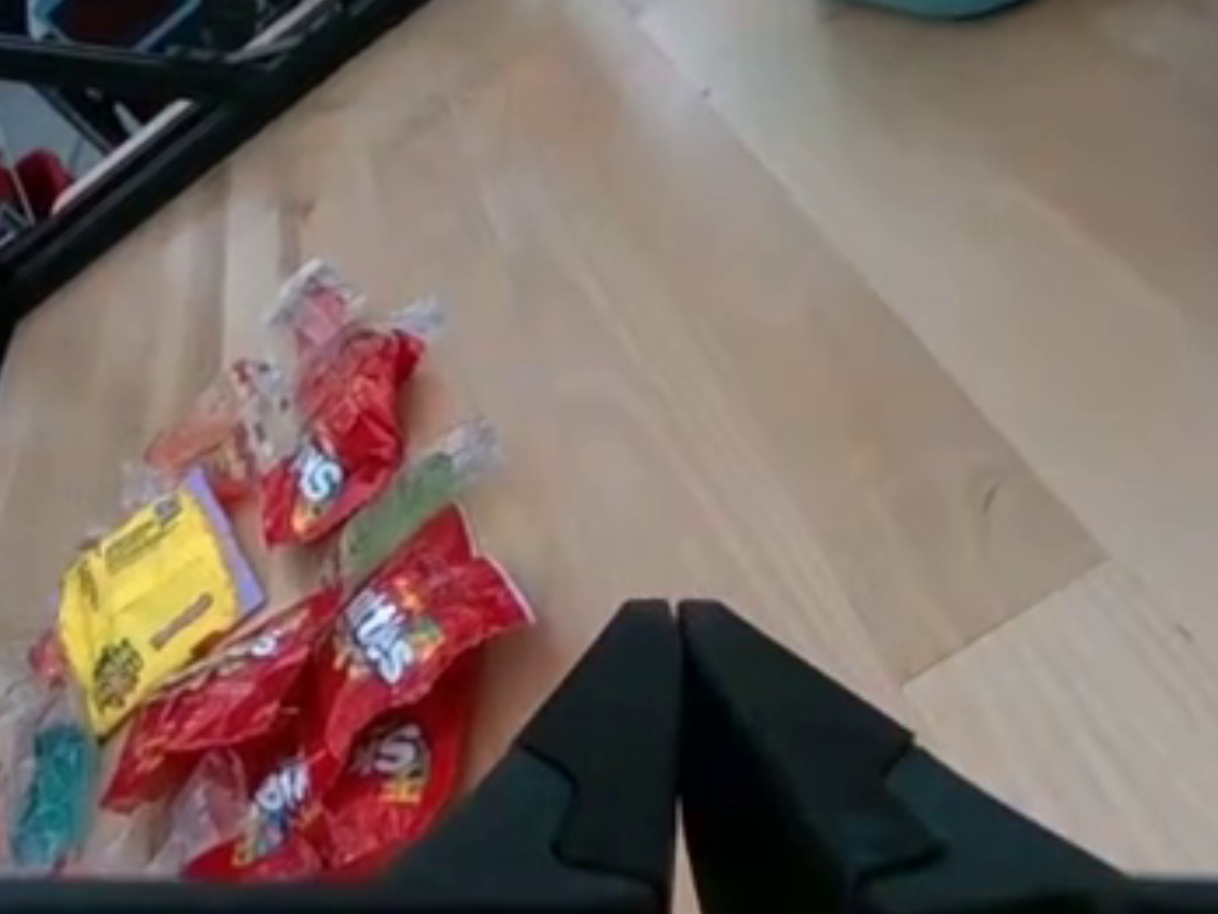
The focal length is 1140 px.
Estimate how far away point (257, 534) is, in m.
0.40
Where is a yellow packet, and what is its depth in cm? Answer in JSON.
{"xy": [162, 590], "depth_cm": 38.8}
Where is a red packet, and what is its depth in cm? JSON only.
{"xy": [390, 796], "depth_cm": 27.0}
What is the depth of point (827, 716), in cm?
7.9
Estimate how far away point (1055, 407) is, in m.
0.25
